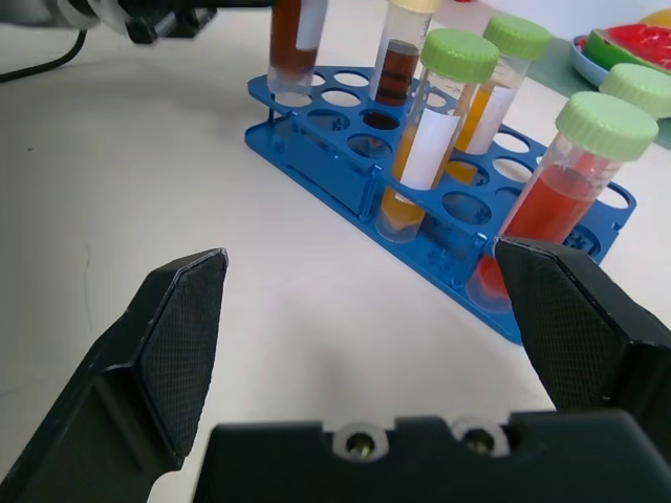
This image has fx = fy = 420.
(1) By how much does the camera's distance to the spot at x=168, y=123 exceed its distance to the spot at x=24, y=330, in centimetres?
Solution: 12.5 cm
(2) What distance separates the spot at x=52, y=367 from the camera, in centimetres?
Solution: 17.5 cm
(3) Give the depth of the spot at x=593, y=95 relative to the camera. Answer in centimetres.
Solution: 17.2 cm
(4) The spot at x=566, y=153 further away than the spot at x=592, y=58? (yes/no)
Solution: no
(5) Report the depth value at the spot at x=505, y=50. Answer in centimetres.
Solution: 22.9 cm
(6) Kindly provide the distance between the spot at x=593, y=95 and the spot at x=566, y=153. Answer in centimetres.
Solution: 2.6 cm
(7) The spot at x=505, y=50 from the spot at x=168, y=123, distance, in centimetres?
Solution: 23.3 cm
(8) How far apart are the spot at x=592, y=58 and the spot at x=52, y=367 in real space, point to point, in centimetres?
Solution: 61.3 cm
